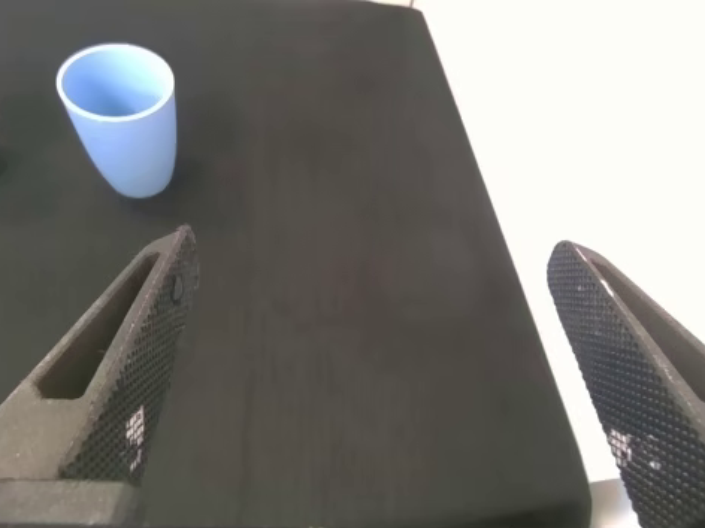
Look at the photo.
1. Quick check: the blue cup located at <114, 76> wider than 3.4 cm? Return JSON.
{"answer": true}
